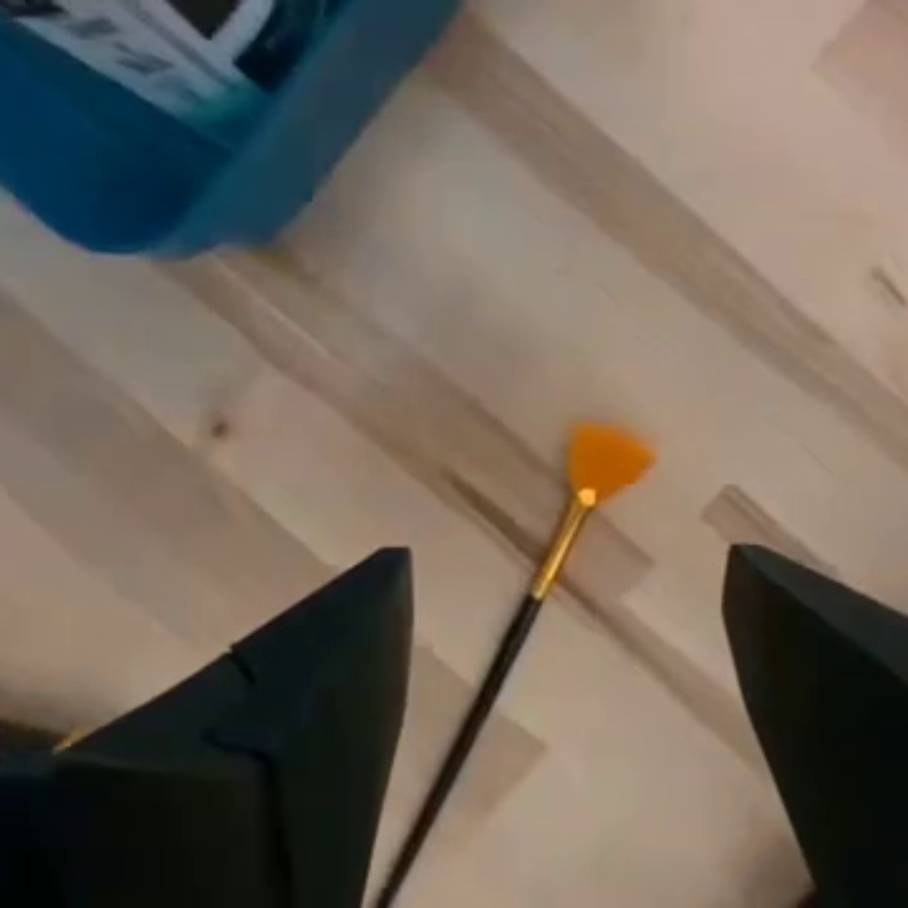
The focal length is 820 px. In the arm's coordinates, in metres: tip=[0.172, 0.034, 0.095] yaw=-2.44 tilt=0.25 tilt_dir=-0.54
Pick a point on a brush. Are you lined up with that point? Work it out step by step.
Brush: at (606, 462)
Where the gripper would land: (584, 467)
Gap right in the picture ≈ 0.006 m
Gap up in the picture ≈ 0.001 m
Picture right, in the arm's axes = (cos(yaw), sin(yaw)) = (cos(-2.44), sin(-2.44)) = (-0.764, -0.645)
Picture up, in the arm's axes = (-sin(yaw), cos(yaw)) = (0.645, -0.764)
Move = gap right · picture right + gap up · picture up = 0.006 · (-0.764, -0.645) + 0.001 · (0.645, -0.764) = (-0.004, -0.005) m
New position = tip + move = (0.172, 0.034) + (-0.004, -0.005) = (0.168, 0.029) m
Distance to move = √((-0.004)² + (-0.005)²) = 0.006 m
Lined up (within 0.02 m)? 0.006 < 0.02, so yes
